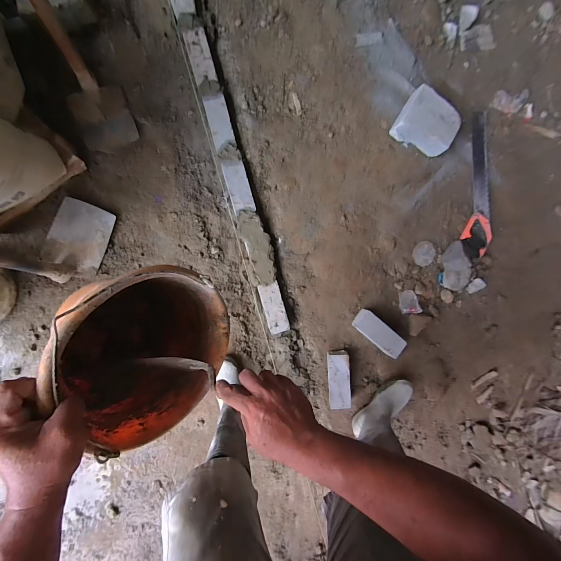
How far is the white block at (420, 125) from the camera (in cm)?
97.7
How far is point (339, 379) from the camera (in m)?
0.984
